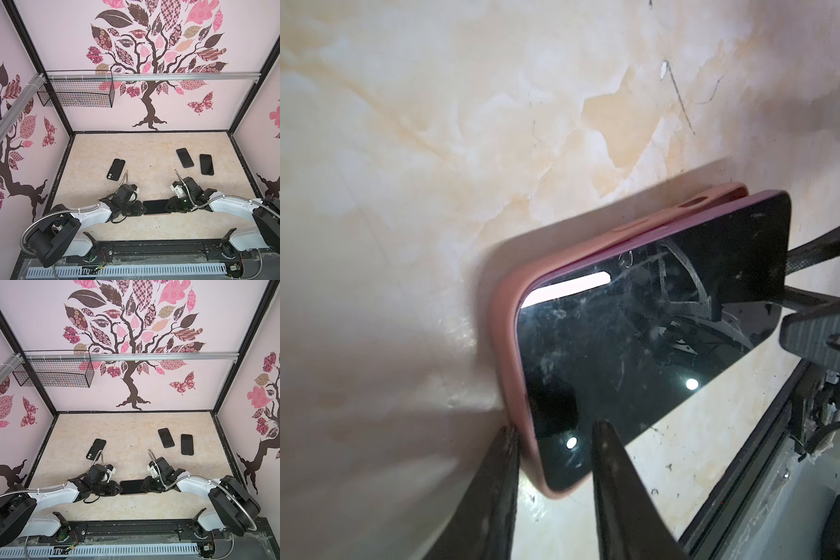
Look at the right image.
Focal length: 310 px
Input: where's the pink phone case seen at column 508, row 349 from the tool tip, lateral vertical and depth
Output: Left 11 millimetres, then up 33 millimetres, then forward 3 millimetres.
